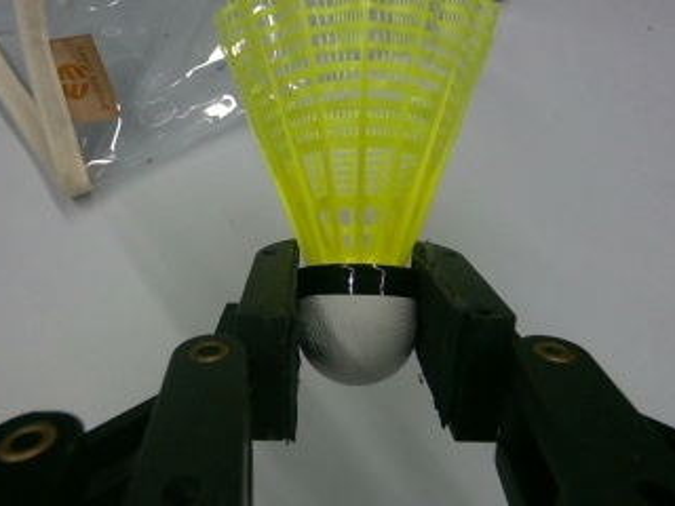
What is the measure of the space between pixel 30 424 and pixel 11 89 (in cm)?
19.2

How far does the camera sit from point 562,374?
2.58 inches

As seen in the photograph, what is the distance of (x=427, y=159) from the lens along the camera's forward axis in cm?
7.7

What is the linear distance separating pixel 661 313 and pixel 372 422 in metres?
0.119

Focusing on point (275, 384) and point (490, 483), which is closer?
point (275, 384)

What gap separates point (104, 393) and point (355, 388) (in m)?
0.082

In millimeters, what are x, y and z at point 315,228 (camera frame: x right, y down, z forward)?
(-4, -4, 83)

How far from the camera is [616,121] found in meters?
0.222

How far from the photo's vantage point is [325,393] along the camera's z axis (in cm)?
15.3

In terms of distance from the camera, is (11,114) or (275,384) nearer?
(275,384)

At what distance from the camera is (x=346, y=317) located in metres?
0.081

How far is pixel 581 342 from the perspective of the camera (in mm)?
169

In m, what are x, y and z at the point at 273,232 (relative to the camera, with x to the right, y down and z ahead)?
(-0.025, -0.008, 0.178)

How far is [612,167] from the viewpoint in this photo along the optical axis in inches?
8.21

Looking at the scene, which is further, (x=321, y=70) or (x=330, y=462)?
(x=330, y=462)

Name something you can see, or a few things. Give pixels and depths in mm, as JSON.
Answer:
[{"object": "white rounded cork", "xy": [357, 338], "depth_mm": 81}]

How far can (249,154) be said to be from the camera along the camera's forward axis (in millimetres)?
194

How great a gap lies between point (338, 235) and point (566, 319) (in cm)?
12.7
